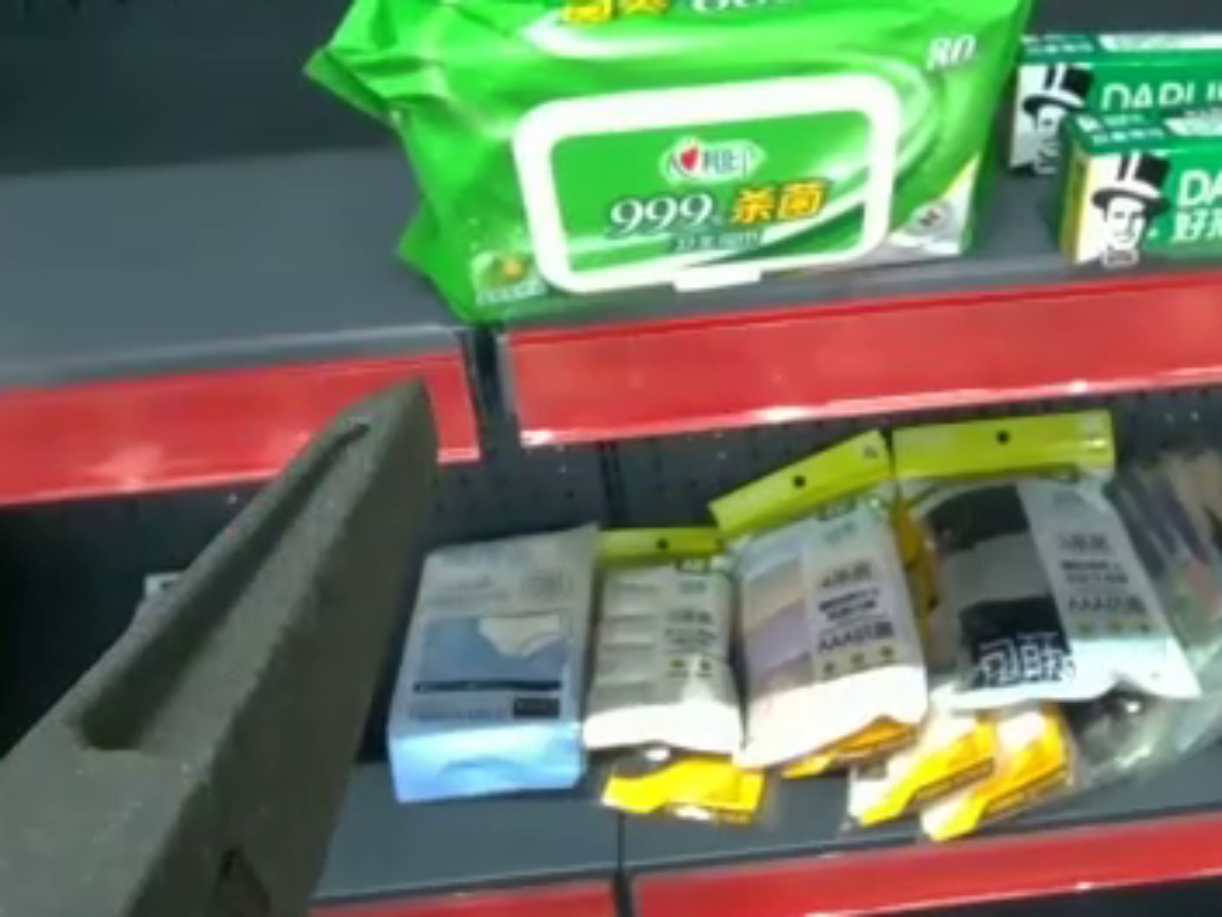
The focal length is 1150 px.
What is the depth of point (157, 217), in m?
0.453
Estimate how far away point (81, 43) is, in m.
0.578
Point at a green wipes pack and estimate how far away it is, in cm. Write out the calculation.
Location: (692, 116)
Opposite edges: (412, 154), (1007, 75)
Size in the image = sqrt((1007 - 412)**2 + (154 - 75)**2) = 600 px
True size ~ 17.7 cm
Distance = focal length * true size / size in the image = 1150 * 17.7 / 600 = 33.9 cm
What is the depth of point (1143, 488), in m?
0.834
